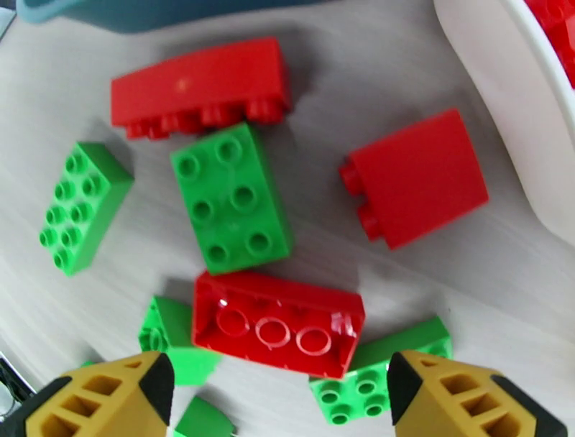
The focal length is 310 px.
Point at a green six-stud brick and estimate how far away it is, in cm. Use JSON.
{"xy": [358, 397], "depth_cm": 11.1}
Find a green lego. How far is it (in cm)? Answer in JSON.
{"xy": [230, 196], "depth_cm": 9.9}
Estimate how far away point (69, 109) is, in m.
0.127
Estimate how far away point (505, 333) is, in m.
0.115
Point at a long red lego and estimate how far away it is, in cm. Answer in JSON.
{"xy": [256, 318], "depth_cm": 10.7}
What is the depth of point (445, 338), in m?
0.102
